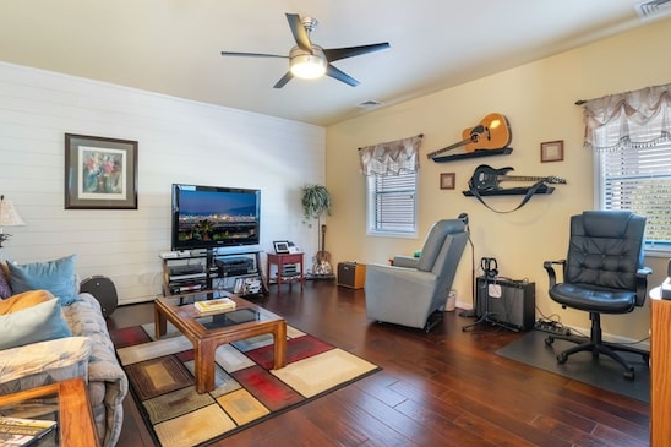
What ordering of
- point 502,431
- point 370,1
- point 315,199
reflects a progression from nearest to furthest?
point 502,431, point 370,1, point 315,199

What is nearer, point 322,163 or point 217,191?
point 217,191

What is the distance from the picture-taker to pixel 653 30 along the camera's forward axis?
110 inches

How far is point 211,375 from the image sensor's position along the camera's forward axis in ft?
7.41

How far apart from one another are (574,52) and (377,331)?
3.25 meters

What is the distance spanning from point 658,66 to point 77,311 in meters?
4.94

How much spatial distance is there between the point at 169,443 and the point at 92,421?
819mm

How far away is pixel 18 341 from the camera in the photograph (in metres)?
1.38

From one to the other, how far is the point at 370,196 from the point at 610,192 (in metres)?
3.03

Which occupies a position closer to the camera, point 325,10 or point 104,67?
point 325,10

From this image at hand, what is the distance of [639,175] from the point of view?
2.97 m

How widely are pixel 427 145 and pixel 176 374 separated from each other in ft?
12.3

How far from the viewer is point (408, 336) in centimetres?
329

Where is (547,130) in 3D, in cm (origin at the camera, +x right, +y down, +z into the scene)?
(214, -94, 347)

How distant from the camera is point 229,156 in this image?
200 inches

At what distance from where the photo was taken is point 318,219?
20.3 ft

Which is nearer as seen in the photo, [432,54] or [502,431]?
[502,431]

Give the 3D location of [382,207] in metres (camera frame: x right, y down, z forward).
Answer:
(0.72, -0.25, 5.32)

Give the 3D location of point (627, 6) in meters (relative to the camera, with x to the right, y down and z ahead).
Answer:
(2.20, -1.64, 2.56)

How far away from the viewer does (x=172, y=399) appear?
2191 millimetres

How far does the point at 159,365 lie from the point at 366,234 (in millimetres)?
3491

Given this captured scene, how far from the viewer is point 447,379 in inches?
97.1

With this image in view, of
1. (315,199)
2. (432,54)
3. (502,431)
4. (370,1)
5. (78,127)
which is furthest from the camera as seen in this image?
(315,199)
